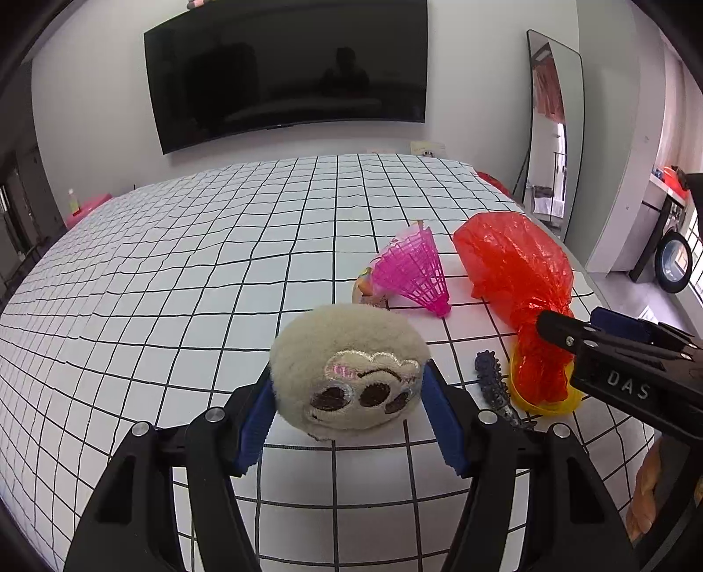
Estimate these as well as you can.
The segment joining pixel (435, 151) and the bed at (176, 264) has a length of one hundred thirty-five centimetres.
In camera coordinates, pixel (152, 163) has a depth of one hundred sixteen centimetres.
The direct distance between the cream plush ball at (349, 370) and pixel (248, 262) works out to twenty-three centimetres.
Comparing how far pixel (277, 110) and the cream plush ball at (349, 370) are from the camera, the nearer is the cream plush ball at (349, 370).
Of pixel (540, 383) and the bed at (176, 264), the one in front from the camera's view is pixel (540, 383).
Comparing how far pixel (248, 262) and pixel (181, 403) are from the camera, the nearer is pixel (181, 403).
